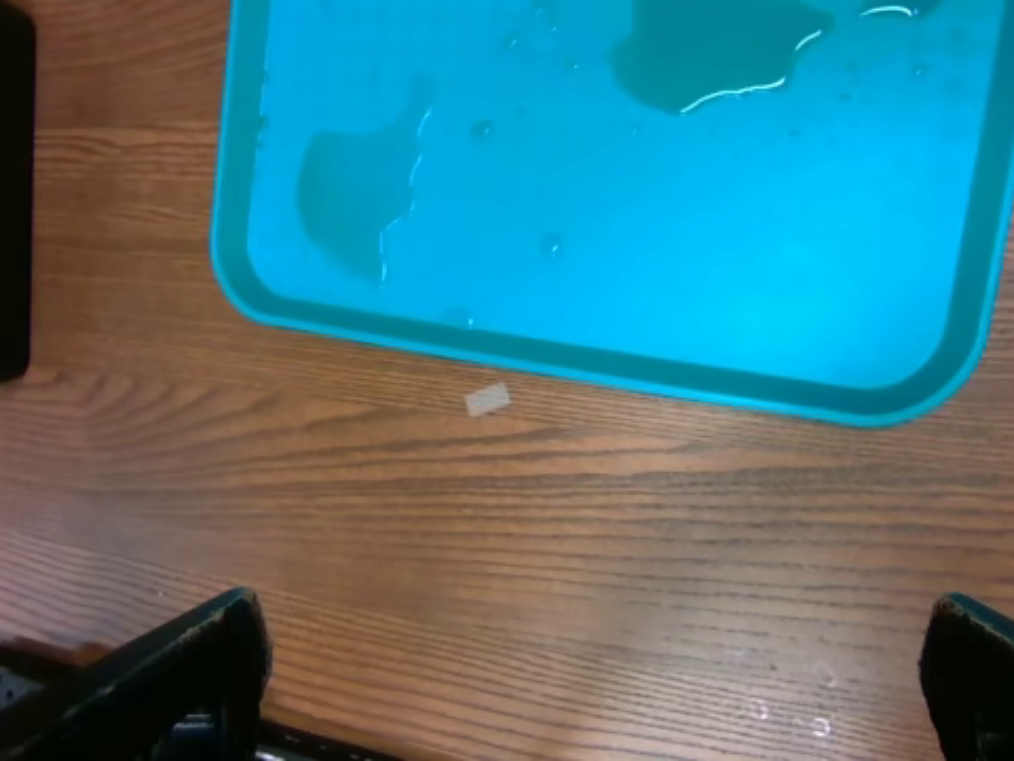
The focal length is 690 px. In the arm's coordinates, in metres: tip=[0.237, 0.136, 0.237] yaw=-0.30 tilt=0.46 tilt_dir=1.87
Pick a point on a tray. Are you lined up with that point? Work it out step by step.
Tray: pixel (666, 197)
Going straight down, the gripper lands at: (732, 423)
Offset right in the image: about -0.033 m
Offset up in the image: about 0.110 m
Image right, in the arm's axes = (cos(yaw), sin(yaw)) = (cos(-0.30), sin(-0.30)) = (0.955, -0.296)
Image up, in the arm's axes = (-sin(yaw), cos(yaw)) = (0.296, 0.955)
Move = offset right * image right + offset up * image up = -0.033 * (0.955, -0.296) + 0.110 * (0.296, 0.955) = (0.001, 0.115) m
Goal = tip + move = (0.237, 0.136) + (0.001, 0.115) = (0.238, 0.251) m
Distance to move = sqrt(0.001^2 + 0.115^2) = 0.115 m
Lined up (within 0.02 m)? 0.115 >= 0.02, so no
